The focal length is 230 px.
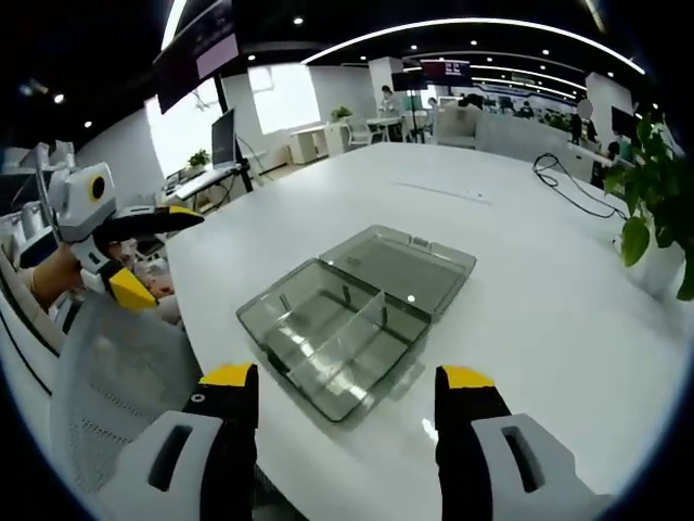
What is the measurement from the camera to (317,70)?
13.283 feet

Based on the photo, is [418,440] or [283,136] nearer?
[418,440]

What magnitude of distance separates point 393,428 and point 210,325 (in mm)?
268

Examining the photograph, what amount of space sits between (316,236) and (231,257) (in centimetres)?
17.6

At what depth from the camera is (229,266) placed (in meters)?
0.39

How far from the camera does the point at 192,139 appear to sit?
10.407 ft

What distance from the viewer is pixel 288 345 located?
0.771 ft

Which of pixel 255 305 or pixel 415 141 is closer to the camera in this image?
pixel 255 305

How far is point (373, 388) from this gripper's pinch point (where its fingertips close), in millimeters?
31

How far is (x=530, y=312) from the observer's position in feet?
0.66

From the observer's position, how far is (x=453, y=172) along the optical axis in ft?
1.98

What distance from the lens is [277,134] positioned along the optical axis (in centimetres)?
425.2

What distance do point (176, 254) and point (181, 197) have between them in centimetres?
31.1

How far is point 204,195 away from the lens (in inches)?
127.03

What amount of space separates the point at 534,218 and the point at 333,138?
3845mm

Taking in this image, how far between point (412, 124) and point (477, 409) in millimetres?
4221

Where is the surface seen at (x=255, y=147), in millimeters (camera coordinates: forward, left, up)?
(4093, 1942, 2490)

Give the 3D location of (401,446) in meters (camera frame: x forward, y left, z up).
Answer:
(0.136, -0.043, -0.143)

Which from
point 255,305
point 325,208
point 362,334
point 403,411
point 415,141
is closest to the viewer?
point 403,411

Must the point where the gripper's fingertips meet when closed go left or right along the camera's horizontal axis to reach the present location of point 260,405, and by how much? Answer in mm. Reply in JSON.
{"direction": "left", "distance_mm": 88}

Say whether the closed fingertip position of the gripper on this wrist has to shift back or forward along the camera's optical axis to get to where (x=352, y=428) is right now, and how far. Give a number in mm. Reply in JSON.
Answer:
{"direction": "forward", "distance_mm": 31}

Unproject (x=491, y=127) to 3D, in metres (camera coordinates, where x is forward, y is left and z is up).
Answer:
(0.784, -0.686, 0.656)

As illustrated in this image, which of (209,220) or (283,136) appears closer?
(209,220)

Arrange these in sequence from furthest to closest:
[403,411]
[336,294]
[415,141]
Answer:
[415,141] → [336,294] → [403,411]

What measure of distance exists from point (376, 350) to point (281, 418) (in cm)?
11.5

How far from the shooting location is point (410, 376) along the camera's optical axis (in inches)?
5.78

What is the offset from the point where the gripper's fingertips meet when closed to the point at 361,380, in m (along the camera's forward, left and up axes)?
(0.065, -0.009, -0.043)
